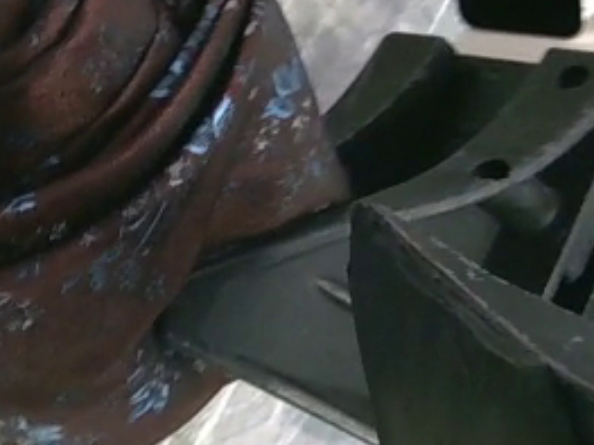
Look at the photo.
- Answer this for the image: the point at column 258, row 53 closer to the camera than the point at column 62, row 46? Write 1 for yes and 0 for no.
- 0
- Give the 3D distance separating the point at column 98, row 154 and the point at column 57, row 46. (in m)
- 0.018 meters
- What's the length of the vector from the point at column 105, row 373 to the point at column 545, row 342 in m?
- 0.081 meters
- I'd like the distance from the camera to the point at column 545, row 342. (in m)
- 0.094 meters
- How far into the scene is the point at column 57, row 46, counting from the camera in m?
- 0.131 meters
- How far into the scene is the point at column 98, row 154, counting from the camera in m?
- 0.136 meters
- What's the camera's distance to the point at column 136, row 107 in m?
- 0.139 meters
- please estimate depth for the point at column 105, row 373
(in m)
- 0.151 meters
